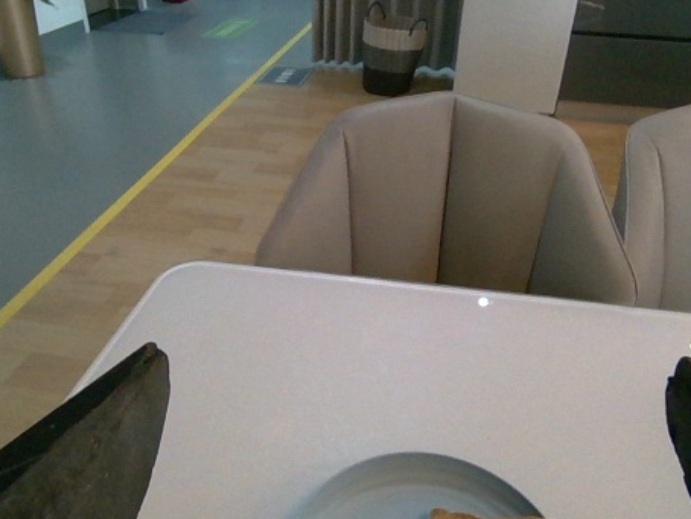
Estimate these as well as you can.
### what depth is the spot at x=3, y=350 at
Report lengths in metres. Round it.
1.65 m

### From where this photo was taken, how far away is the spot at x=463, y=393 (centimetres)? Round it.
58 cm

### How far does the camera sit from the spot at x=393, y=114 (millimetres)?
780 mm

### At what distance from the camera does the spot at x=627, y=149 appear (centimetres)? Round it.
82 cm

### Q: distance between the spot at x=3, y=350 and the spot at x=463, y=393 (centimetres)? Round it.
149 cm

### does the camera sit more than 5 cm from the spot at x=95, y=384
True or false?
true

